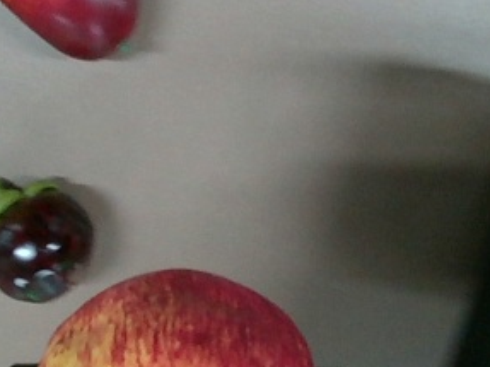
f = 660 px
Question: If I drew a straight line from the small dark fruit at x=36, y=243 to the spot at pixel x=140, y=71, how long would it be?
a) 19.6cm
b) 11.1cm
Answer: b

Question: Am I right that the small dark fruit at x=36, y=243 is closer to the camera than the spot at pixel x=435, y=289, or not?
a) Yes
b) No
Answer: a

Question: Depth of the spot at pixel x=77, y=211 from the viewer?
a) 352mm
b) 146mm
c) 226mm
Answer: a

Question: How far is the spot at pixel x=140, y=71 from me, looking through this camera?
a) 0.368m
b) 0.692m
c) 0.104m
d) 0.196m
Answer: a

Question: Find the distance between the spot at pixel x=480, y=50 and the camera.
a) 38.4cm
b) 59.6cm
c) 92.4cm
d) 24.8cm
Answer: a

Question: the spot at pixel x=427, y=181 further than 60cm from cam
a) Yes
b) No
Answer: b

